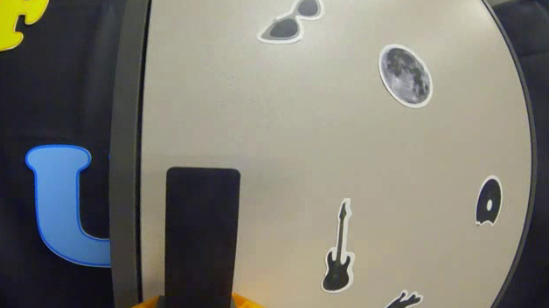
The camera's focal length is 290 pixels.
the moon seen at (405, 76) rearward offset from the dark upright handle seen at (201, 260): 51 mm.
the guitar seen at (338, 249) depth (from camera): 134 mm.
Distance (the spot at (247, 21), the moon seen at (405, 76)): 94 mm.
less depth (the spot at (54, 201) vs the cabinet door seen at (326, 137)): The cabinet door seen at (326, 137).
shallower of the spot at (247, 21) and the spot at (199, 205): The spot at (199, 205).
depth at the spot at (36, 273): 330 mm.
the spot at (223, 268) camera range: 99 mm.
